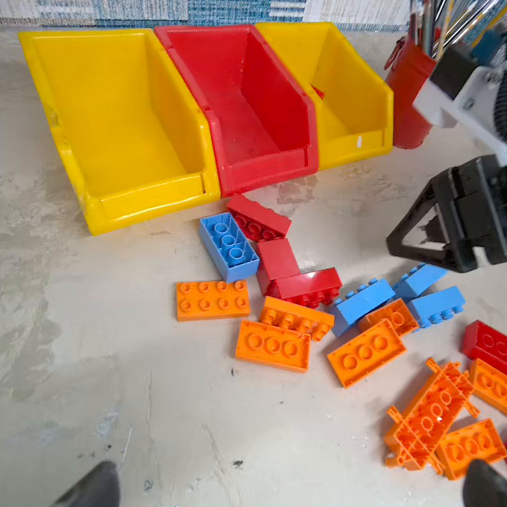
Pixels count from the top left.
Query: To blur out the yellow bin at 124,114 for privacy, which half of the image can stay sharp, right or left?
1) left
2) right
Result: 2)
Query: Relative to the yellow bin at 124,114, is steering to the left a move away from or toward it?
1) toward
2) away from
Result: 1)
